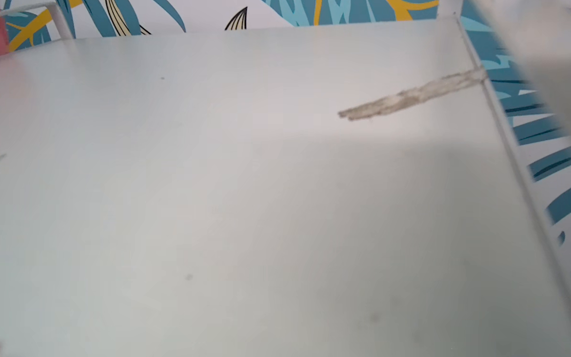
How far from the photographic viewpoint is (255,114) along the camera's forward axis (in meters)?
0.097

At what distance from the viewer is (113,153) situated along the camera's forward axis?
3.33 inches

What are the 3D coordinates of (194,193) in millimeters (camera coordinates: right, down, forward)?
(-19, 3, 66)

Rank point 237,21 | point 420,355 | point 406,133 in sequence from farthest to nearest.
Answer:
point 237,21 → point 406,133 → point 420,355

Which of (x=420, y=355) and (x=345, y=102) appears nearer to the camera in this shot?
(x=420, y=355)

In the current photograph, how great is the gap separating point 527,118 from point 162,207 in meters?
0.406

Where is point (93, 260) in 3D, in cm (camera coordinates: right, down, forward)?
(-3.2, 1.3, 5.4)

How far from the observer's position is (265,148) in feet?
0.263

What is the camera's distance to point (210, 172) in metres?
0.073

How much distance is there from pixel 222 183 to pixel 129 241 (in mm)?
21

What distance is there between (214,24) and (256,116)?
1.202 ft

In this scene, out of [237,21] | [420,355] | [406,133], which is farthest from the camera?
[237,21]

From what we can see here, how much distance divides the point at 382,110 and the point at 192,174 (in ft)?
0.178

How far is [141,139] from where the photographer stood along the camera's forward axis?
9.1cm

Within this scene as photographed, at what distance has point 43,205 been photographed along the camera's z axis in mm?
68

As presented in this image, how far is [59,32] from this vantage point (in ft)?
1.639

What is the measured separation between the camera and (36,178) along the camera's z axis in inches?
3.05

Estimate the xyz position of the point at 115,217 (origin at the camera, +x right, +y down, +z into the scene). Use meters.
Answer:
(-0.033, 0.007, 0.062)

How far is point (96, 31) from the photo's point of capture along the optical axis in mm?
477

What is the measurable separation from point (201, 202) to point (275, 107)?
0.046 metres

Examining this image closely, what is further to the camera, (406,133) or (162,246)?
(406,133)

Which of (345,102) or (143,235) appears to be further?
(345,102)
